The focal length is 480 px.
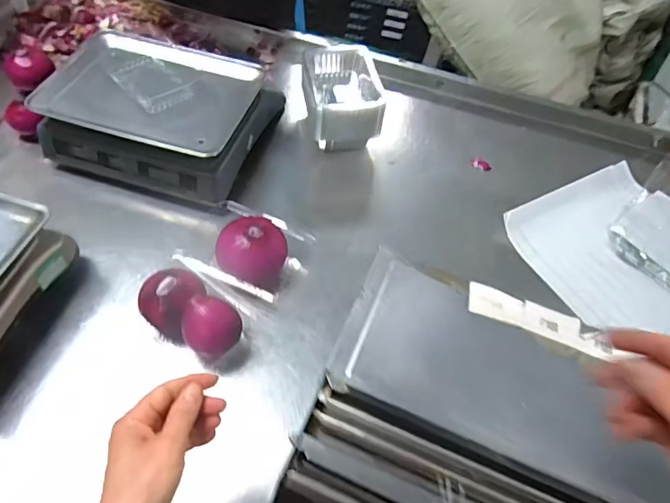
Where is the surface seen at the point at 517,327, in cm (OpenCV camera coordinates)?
(19.2, 8.1, 51.3)

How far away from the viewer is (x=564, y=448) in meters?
0.46

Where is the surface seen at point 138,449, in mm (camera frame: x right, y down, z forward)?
(-140, 141, 330)

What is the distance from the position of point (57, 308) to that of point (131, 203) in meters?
0.20

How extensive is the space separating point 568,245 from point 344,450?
0.56 meters

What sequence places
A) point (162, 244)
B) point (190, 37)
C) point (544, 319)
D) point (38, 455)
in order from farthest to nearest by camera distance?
point (190, 37), point (162, 244), point (38, 455), point (544, 319)

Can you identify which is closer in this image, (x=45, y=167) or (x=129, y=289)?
(x=129, y=289)

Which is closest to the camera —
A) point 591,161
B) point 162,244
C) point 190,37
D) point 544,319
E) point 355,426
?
point 355,426

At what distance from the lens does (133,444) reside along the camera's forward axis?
33.5 centimetres

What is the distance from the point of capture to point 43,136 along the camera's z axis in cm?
75.1

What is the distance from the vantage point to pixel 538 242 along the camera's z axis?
801 mm

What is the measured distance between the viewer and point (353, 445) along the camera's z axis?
43.1 cm

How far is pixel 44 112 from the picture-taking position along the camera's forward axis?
0.71 meters

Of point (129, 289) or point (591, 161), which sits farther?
point (591, 161)

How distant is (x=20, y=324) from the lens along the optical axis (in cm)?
60.9

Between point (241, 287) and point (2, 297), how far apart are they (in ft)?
0.96

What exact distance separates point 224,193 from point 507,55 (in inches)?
53.36

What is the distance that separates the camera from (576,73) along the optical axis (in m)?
1.75

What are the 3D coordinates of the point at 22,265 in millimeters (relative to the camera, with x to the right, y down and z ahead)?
(-398, 18, 588)

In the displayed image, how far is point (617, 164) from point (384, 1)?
4.114 ft

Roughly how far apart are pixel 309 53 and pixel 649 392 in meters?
0.78

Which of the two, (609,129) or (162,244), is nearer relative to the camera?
(162,244)

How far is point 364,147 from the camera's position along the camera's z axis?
0.91 m
